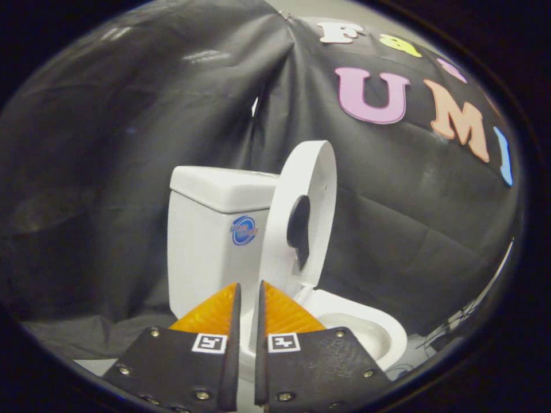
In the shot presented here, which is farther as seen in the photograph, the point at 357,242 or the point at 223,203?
the point at 357,242

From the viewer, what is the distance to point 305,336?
0.065 meters

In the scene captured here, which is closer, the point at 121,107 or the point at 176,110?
the point at 121,107

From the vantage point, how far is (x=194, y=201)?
205mm

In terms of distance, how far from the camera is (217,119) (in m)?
0.483

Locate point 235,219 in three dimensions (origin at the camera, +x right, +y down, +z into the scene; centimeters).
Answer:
(-4.2, 1.6, 19.7)

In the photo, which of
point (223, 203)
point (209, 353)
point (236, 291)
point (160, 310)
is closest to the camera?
point (209, 353)

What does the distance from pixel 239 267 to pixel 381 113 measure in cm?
76.6

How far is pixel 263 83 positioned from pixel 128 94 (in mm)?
485

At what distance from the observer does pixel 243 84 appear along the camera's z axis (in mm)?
498

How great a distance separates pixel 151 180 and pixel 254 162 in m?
0.384

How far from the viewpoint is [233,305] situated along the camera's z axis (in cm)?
10.0

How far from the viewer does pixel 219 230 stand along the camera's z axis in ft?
0.630

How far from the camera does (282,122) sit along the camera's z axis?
0.668m

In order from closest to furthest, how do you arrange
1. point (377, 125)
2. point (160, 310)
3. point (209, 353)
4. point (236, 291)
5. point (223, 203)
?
point (209, 353), point (236, 291), point (223, 203), point (160, 310), point (377, 125)

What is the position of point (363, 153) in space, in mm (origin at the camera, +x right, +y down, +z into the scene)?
(325, -223, 616)

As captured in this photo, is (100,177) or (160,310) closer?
(100,177)

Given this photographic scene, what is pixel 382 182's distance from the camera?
587 millimetres

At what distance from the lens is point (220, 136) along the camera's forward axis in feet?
1.714

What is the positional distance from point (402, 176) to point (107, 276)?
39.42 inches

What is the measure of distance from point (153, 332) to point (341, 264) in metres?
0.710

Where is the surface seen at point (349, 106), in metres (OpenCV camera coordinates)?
(0.311, -0.462, 0.623)

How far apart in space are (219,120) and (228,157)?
14.7cm
